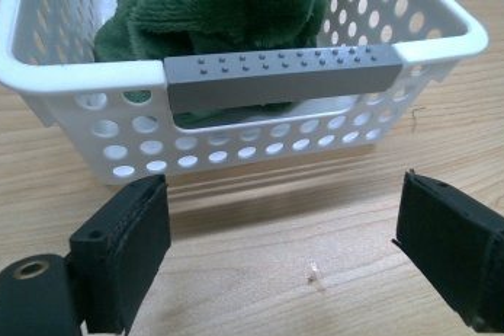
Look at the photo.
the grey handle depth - 9.9 cm
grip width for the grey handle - 1.7 cm
